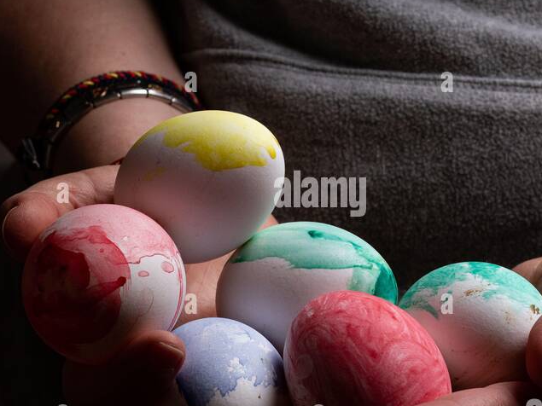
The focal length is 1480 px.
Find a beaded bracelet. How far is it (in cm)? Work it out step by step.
Position in the image: (90, 101)
Edges: (20, 143), (168, 79)
Size in pixels = √((168 - 20)² + (143 - 79)²) = 161 px
Real size ≈ 5.8 cm
Depth = focal length · real size / size in pixels = 1480 · 5.8 / 161 = 53.3 cm
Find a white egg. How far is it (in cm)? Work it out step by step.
Position in the image: (204, 179)
Edges: (117, 188), (283, 172)
Size in pixels = √((283 - 117)² + (188 - 172)²) = 167 px
Real size ≈ 5.4 cm
Depth = focal length · real size / size in pixels = 1480 · 5.4 / 167 = 47.9 cm
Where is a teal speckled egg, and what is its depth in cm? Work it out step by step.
Position in the image: (296, 273)
Edges: (216, 293), (380, 256)
Size in pixels = √((380 - 216)² + (293 - 256)²) = 168 px
Real size ≈ 5.5 cm
Depth = focal length · real size / size in pixels = 1480 · 5.5 / 168 = 48.5 cm
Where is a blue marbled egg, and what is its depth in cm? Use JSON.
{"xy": [223, 397], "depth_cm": 44.7}
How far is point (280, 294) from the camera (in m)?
0.474
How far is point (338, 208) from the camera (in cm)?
53.0
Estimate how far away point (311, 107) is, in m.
0.531
